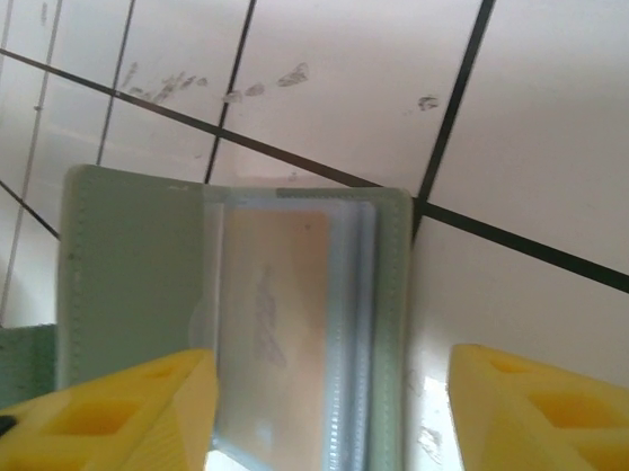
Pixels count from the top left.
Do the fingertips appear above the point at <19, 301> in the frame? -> No
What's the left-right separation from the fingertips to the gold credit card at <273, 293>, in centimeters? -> Left 1.9 centimeters
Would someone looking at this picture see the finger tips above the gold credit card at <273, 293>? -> No
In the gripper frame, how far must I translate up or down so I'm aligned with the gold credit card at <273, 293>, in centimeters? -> Down 2.5 centimeters
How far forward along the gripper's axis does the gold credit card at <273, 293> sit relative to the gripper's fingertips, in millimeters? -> 58 millimeters
